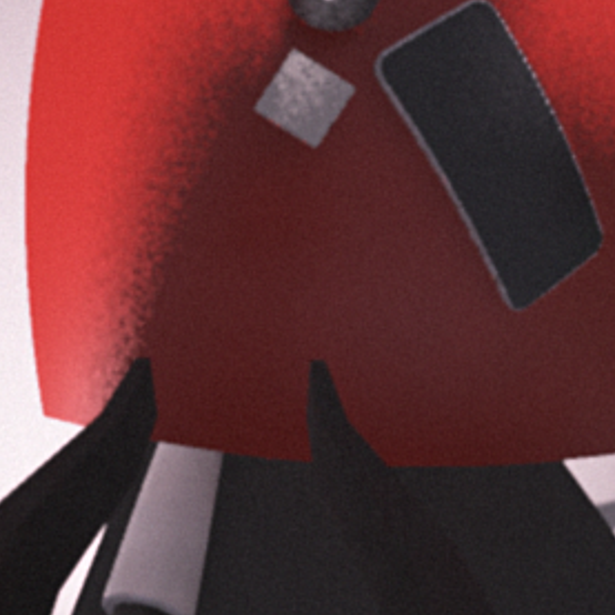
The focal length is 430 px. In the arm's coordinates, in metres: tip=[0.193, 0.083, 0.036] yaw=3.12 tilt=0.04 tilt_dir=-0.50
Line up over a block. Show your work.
Block: pixel (305, 98)
Going straight down, the gripper lands at: (252, 282)
Offset right in the image ~ 0.023 m
Offset up in the image ~ 0.091 m
Image right, in the arm's axes = (cos(yaw), sin(yaw)) = (cos(3.12), sin(3.12)) = (-1.000, 0.022)
Image up, in the arm's axes = (-sin(yaw), cos(yaw)) = (-0.022, -1.000)
Move = offset right * image right + offset up * image up = 0.023 * (-1.000, 0.022) + 0.091 * (-0.022, -1.000) = (-0.025, -0.090) m
Target = tip + move = (0.193, 0.083) + (-0.025, -0.090) = (0.168, -0.007) m
Length of the move = sqrt((-0.025)**2 + (-0.090)**2) = 0.093 m
Lined up to begin with (within 0.02 m)? 0.093 >= 0.02, so no
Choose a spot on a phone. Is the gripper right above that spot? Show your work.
Phone: pixel (493, 149)
Going straight down, the gripper lands at: (252, 282)
Offset right in the image ~ 0.121 m
Offset up in the image ~ 0.076 m
Image right, in the arm's axes = (cos(yaw), sin(yaw)) = (cos(3.12), sin(3.12)) = (-1.000, 0.022)
Image up, in the arm's axes = (-sin(yaw), cos(yaw)) = (-0.022, -1.000)
Move = offset right * image right + offset up * image up = 0.121 * (-1.000, 0.022) + 0.076 * (-0.022, -1.000) = (-0.123, -0.073) m
Target = tip + move = (0.193, 0.083) + (-0.123, -0.073) = (0.070, 0.010) m
Length of the move = sqrt((-0.123)**2 + (-0.073)**2) = 0.143 m
Lined up (within 0.02 m)? 0.143 >= 0.02, so no
